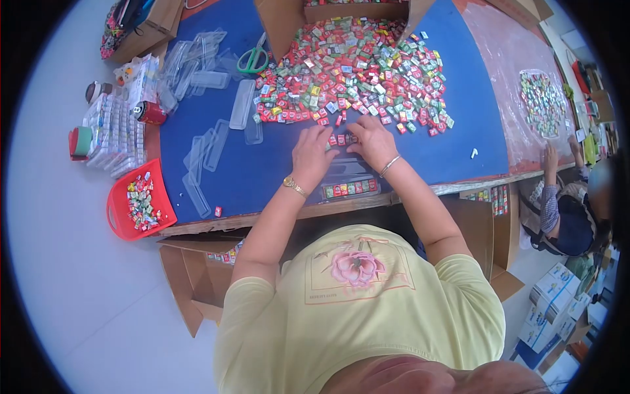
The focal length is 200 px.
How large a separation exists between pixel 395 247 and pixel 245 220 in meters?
0.354

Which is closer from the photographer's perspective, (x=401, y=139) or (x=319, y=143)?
(x=319, y=143)

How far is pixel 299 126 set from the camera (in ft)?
1.556

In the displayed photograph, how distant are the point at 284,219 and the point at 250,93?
1.113ft

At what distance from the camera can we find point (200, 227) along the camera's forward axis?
0.505m

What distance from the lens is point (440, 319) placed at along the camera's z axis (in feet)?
0.552

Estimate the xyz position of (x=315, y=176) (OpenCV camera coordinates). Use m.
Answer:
(-0.002, -0.047, 0.405)

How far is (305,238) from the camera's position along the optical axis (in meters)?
0.462

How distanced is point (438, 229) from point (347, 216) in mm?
257

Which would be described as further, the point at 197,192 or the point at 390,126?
the point at 197,192

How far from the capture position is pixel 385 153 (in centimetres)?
37.5

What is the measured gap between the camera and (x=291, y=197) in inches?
15.73

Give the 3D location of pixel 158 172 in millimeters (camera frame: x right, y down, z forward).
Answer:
(-505, -88, 501)

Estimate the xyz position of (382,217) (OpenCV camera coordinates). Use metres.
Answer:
(0.179, 0.047, 0.532)

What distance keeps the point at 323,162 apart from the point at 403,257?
0.788ft

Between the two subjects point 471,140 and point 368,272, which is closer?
point 368,272

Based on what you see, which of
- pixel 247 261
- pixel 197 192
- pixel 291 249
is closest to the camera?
pixel 247 261

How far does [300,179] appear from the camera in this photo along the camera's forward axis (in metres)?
0.401

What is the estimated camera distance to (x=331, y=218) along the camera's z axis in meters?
0.548

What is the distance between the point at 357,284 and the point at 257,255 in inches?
7.53

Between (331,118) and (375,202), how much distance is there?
0.734 feet

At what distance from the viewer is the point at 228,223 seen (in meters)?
0.489

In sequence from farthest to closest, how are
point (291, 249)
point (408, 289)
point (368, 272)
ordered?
point (291, 249)
point (368, 272)
point (408, 289)
